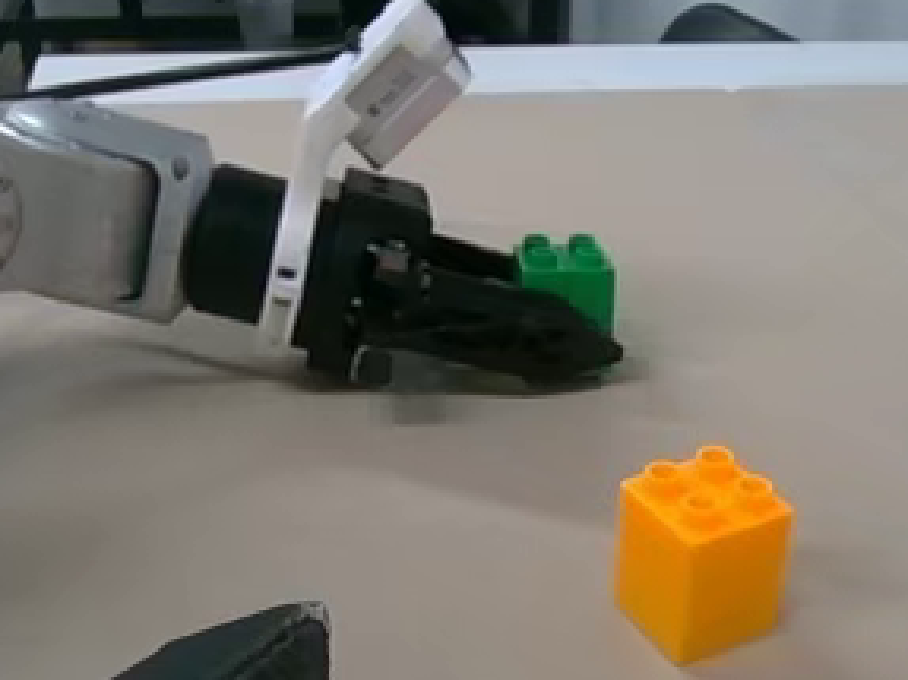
The 3D distance between the yellow cube @ (x=703, y=539) and the green cube @ (x=577, y=270) comes to 15.3 centimeters.
A gripper closing on the yellow cube @ (x=703, y=539) needs an opening of about 4.1 centimeters.
